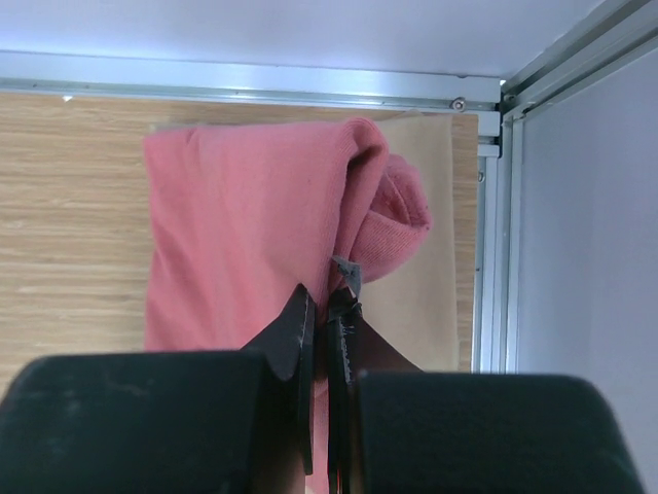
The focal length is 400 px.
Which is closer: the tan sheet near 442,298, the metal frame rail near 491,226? the tan sheet
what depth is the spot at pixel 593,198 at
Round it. 11 in
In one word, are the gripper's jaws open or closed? Closed
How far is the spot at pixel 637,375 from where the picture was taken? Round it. 9 in
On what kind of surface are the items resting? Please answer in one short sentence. They are resting on a light brown surface with a wood-grain appearance.
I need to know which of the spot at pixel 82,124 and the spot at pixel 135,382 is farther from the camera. the spot at pixel 82,124
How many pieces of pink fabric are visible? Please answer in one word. One
